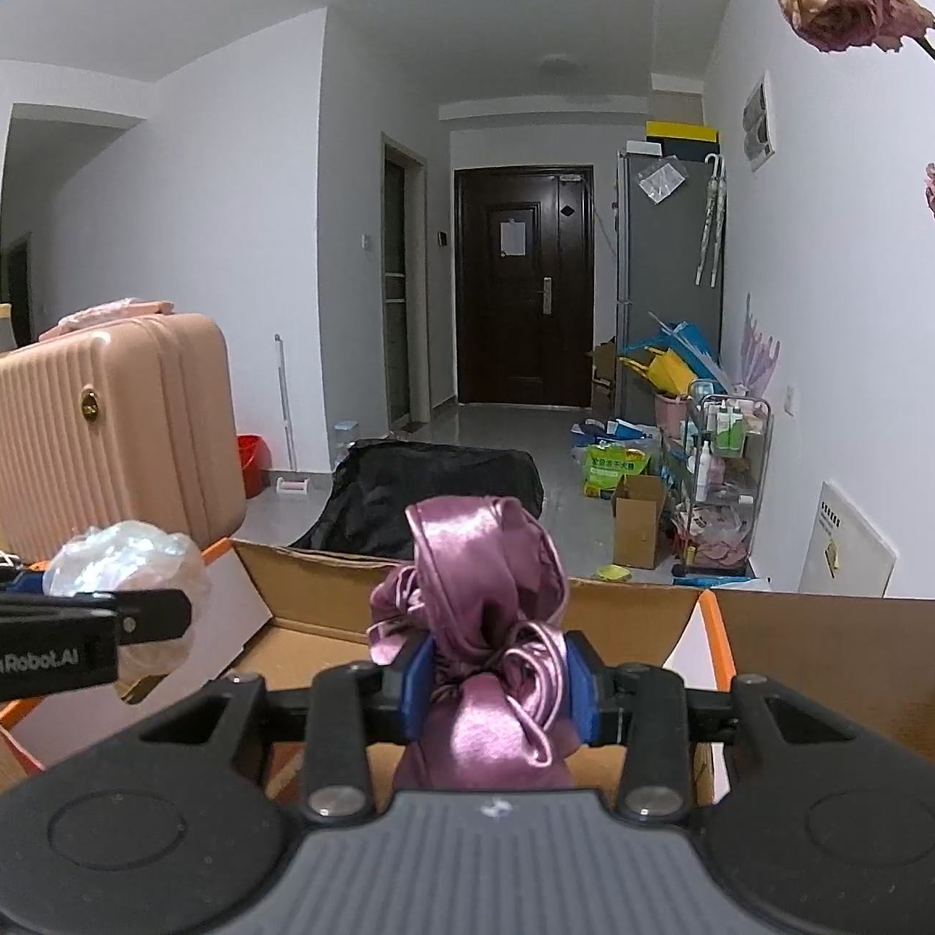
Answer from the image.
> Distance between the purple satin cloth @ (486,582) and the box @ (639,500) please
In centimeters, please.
approx. 190.6 centimeters
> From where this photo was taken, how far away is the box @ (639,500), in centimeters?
approx. 196.2 centimeters
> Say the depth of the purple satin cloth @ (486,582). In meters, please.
approx. 0.131 meters
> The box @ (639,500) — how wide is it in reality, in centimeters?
approx. 17.2 centimeters
